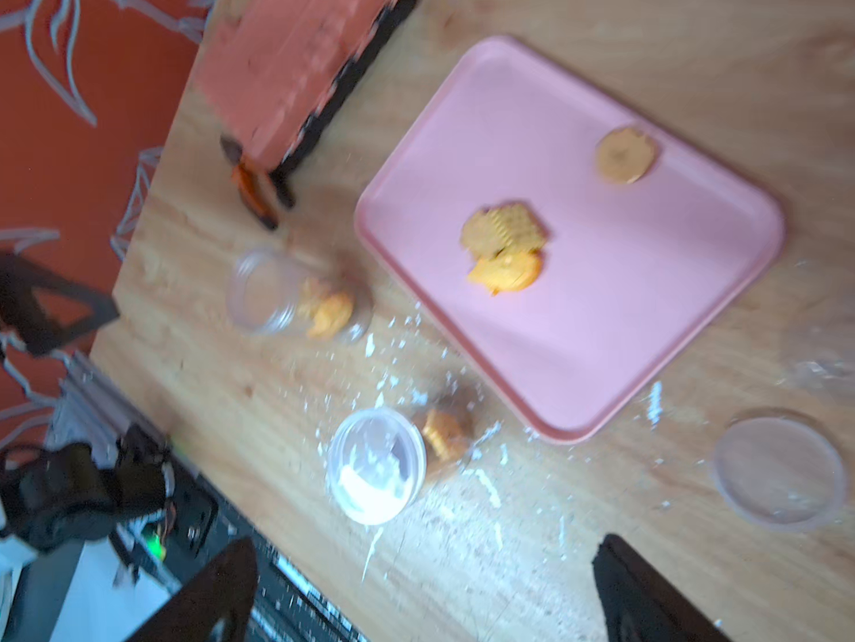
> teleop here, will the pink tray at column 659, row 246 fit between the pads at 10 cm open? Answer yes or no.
no
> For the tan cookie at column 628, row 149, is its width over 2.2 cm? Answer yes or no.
yes
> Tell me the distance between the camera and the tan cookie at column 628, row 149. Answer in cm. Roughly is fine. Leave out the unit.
30
